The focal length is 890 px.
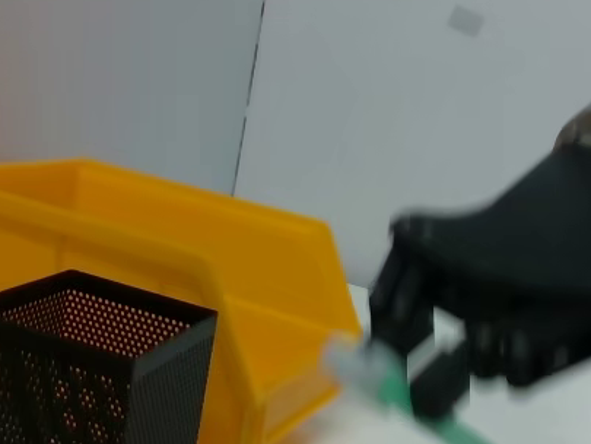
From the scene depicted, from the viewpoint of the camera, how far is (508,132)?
0.83 m

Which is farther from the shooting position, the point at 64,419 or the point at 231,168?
the point at 231,168

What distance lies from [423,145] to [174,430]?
56.4 centimetres

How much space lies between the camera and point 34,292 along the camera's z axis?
1.134 ft

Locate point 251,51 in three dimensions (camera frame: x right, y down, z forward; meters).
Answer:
(-0.043, -0.167, 0.882)

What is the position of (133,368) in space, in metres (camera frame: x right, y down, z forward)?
(-0.054, 0.049, 0.291)

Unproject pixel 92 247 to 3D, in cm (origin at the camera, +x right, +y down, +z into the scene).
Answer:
(-9.8, 1.2, 42.7)

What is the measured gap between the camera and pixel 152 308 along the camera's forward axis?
0.36 metres

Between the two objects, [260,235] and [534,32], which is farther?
[534,32]

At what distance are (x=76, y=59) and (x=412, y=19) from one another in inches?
13.64

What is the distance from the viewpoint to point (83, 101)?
64.2 cm

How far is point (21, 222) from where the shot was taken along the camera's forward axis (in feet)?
1.46

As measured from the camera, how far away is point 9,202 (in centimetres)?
44.1

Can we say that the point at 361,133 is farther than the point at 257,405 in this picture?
Yes

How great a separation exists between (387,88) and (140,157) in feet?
0.84

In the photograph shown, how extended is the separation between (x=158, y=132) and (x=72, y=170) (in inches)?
7.31

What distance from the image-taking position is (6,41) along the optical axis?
555 millimetres

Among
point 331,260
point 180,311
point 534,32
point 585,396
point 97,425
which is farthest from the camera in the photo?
point 534,32

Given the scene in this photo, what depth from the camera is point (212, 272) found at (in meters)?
0.40

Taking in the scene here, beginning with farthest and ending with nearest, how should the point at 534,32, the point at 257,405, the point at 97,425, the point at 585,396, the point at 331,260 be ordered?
the point at 534,32 > the point at 585,396 > the point at 331,260 > the point at 257,405 > the point at 97,425

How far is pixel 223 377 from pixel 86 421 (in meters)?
0.11

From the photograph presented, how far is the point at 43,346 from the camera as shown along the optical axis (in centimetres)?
29.9

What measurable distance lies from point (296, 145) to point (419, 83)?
133 mm
